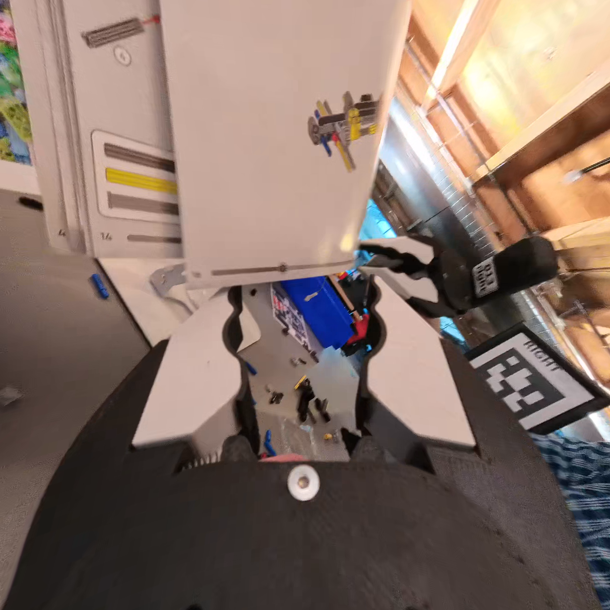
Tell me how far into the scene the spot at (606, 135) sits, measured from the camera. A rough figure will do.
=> Looks like 234 cm.
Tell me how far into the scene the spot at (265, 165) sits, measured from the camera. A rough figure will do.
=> Looks like 10 cm.
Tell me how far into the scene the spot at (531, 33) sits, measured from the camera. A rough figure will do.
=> Looks like 239 cm.
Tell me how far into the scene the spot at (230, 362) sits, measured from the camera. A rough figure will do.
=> Looks like 8 cm.
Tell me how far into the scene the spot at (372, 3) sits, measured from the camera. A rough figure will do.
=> Looks like 10 cm.
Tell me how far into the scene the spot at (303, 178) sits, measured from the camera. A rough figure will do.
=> Looks like 12 cm.
